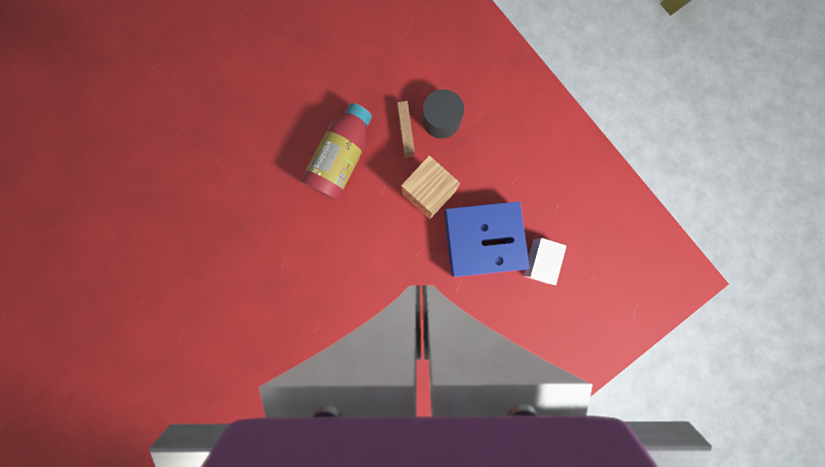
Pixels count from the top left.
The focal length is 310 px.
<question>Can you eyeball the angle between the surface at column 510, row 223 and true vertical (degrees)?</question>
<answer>90</answer>
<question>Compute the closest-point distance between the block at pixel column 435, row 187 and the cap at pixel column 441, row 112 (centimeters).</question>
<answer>4</answer>
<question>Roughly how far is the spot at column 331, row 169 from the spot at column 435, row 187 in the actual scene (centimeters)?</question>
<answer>12</answer>
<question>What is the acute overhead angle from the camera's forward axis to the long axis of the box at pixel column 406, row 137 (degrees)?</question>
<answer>8</answer>
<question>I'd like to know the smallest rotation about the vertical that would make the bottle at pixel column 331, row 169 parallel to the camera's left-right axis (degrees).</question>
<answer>64</answer>
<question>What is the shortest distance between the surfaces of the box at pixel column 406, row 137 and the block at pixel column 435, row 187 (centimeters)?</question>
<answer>2</answer>
